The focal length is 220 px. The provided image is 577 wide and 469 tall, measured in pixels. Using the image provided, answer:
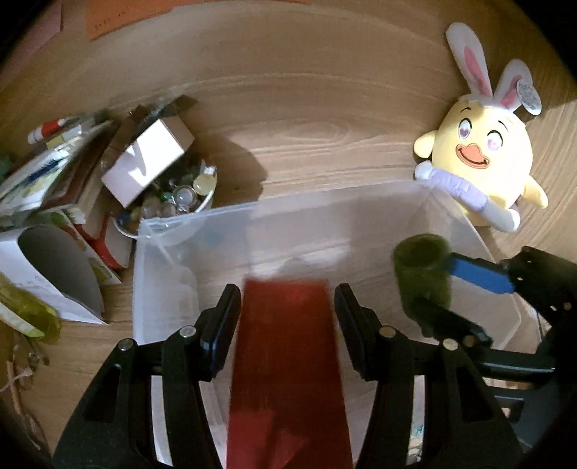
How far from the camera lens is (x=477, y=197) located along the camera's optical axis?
6.91 inches

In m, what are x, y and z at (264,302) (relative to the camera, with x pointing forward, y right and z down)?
(0.111, -0.012, 0.035)

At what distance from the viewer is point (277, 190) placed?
0.872ft

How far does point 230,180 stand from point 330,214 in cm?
14.3

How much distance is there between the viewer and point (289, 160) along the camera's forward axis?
0.261 m

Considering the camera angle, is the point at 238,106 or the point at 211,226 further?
the point at 238,106

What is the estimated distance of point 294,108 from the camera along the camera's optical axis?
0.209 metres

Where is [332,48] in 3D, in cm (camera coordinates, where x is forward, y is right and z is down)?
(15.9, 4.3, -18.3)

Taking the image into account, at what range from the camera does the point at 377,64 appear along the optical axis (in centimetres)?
17.8

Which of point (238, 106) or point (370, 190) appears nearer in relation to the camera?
point (370, 190)

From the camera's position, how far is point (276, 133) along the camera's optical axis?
228 mm

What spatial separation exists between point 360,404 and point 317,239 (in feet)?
0.479

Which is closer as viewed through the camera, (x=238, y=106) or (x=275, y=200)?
(x=275, y=200)

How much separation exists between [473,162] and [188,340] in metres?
0.304

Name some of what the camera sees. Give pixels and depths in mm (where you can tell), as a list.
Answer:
- open clear plastic bin (274, 213)
- white carton (144, 162): 135 mm
- flat red box (289, 361): 86 mm
- wooden table (325, 108): 217 mm

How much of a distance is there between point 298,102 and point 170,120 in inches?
5.18

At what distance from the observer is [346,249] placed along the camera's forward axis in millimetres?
213

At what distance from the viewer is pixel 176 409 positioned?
4.0cm
